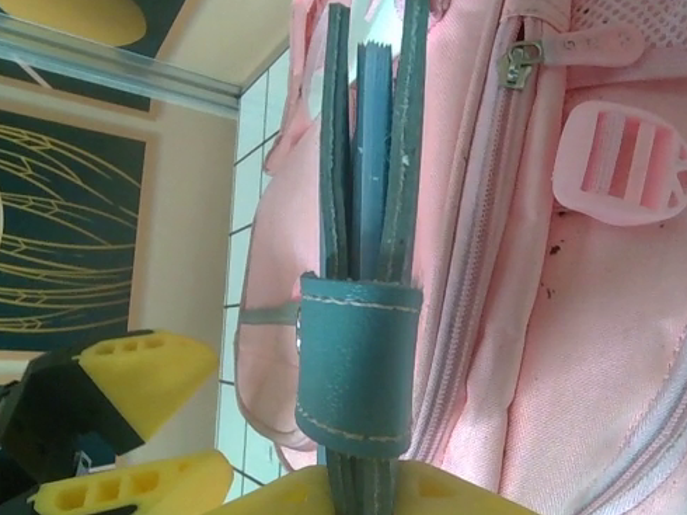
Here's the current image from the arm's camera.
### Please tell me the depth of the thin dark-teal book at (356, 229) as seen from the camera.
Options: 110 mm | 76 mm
76 mm

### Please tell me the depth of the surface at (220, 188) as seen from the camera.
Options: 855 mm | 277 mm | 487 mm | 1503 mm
855 mm

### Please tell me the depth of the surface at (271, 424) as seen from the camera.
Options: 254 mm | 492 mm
254 mm

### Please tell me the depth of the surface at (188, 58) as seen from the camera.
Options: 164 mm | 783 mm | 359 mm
783 mm

